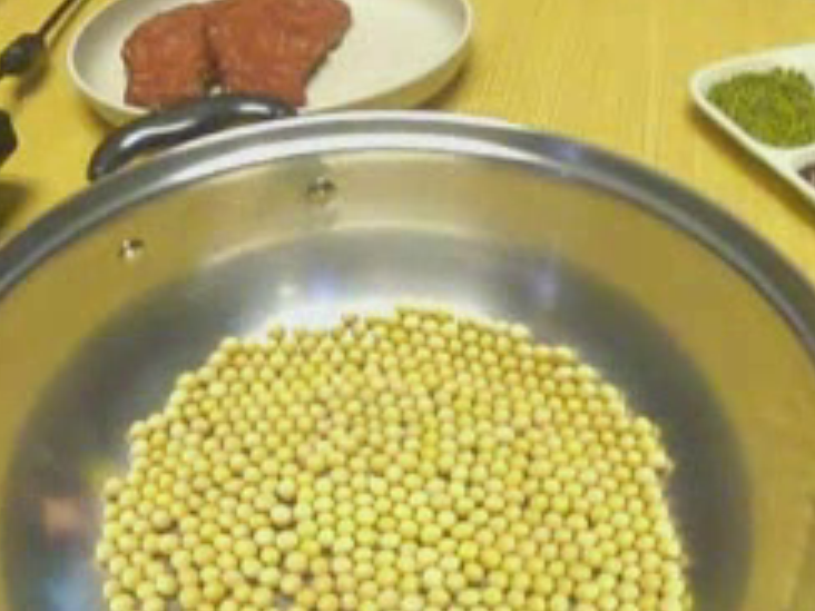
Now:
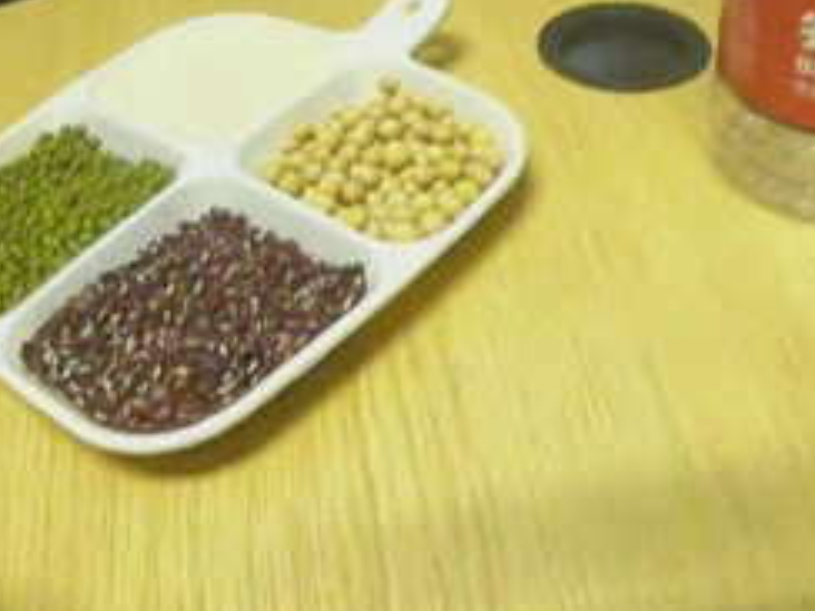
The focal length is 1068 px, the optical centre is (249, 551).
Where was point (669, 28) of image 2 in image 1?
out of view
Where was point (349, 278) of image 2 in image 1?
out of view
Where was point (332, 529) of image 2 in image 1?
out of view
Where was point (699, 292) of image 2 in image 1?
out of view
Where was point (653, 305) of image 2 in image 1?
out of view
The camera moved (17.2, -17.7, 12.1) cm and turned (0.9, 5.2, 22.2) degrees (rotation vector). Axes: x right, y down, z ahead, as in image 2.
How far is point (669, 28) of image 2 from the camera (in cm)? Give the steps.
Match in image 1: out of view, so can't triangulate
Depth by eye ≈ 30.7 cm
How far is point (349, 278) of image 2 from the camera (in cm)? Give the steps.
Match in image 1: out of view, so can't triangulate
Depth by eye ≈ 26.1 cm
